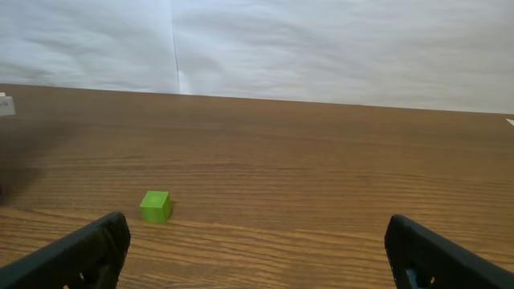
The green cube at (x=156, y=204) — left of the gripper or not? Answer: yes
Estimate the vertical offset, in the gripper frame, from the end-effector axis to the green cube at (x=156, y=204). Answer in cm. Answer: 12.9 down
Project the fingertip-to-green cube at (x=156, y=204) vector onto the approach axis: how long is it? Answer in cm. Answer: 16.2
